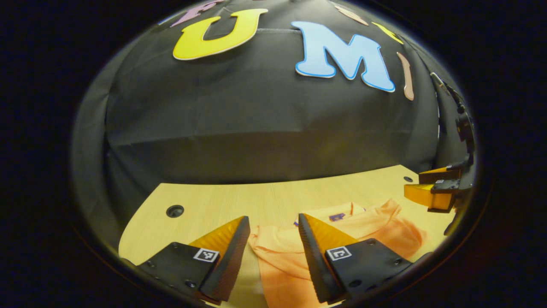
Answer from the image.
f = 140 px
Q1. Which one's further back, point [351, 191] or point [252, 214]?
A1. point [351, 191]

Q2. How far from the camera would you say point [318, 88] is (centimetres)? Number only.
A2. 31.8

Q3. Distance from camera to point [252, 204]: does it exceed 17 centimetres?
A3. Yes.

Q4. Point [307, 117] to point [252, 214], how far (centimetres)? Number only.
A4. 31.0

